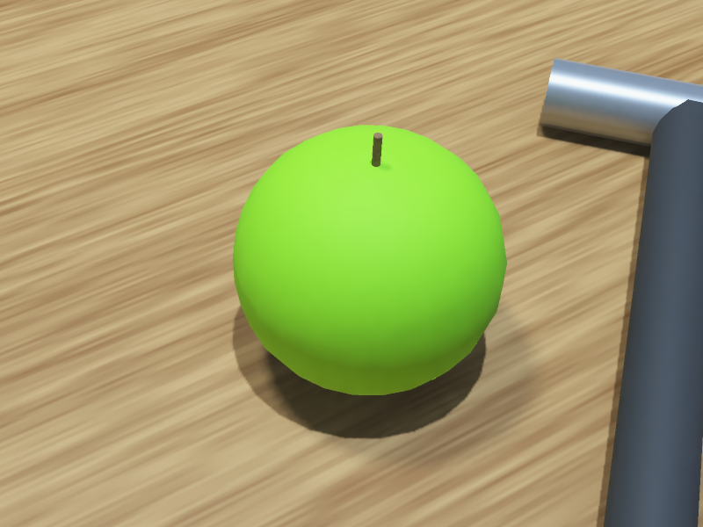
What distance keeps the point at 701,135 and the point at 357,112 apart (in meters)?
0.133

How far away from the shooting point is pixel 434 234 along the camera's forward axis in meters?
0.297

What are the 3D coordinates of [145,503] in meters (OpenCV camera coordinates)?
(-0.059, 0.069, 0.315)

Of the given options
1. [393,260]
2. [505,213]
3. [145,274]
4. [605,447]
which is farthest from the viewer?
[505,213]

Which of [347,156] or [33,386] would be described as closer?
[347,156]

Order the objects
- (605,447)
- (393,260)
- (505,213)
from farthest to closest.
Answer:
(505,213), (605,447), (393,260)

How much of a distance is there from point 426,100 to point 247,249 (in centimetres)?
16.5

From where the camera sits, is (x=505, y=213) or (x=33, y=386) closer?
(x=33, y=386)

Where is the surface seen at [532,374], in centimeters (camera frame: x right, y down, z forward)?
(5.8, 3.6, 35.3)

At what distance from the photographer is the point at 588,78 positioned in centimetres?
42.3

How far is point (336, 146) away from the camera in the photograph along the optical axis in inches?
12.36

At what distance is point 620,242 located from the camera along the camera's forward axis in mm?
397

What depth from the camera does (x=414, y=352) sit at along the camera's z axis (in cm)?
30.4

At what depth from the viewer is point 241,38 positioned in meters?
0.478

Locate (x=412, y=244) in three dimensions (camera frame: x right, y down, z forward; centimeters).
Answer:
(1.6, -0.5, 29.5)

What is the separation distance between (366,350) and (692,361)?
101 mm

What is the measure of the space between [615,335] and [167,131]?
0.189 m

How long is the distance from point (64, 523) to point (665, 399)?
6.86 inches

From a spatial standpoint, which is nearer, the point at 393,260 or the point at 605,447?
the point at 393,260

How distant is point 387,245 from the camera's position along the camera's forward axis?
29.3cm

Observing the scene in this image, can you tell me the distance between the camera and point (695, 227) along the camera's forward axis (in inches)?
14.48

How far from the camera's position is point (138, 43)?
1.551ft

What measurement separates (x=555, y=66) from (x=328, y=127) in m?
0.092
